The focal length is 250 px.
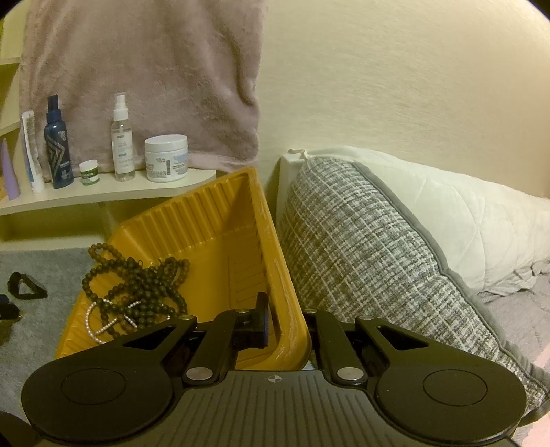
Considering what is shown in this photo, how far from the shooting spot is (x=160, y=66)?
28.2 cm

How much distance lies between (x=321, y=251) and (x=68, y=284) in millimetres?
330

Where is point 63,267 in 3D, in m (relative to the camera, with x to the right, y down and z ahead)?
(-0.312, 0.044, 0.285)

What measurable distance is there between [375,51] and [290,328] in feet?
1.672

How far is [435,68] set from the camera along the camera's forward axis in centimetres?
39.5

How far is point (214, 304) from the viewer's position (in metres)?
0.226

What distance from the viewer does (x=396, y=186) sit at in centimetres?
34.0

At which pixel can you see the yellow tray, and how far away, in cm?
[275,248], 14.7 cm

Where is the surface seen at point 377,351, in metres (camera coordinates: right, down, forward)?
(0.030, 0.032, 0.065)

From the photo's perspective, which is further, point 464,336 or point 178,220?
point 178,220

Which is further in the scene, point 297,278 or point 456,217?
point 456,217

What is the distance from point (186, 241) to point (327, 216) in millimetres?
184

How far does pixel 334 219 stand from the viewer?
0.821 feet

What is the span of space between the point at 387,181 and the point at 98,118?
447mm

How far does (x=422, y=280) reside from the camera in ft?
0.608

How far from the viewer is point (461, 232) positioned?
1.227ft

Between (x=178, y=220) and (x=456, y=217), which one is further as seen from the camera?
(x=456, y=217)

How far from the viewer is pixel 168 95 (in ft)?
1.018
